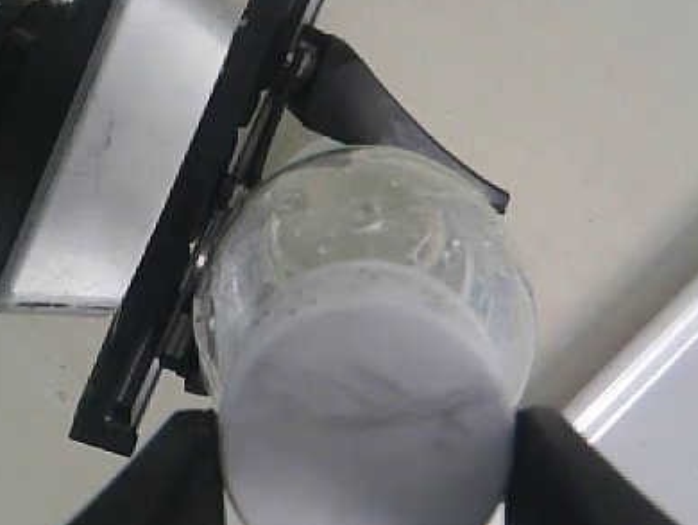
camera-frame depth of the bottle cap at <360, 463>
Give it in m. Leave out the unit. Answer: 0.103
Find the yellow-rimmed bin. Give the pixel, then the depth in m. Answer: yellow-rimmed bin not visible
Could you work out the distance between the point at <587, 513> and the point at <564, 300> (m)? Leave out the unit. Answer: 0.260
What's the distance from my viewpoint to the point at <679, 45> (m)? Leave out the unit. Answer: 0.338
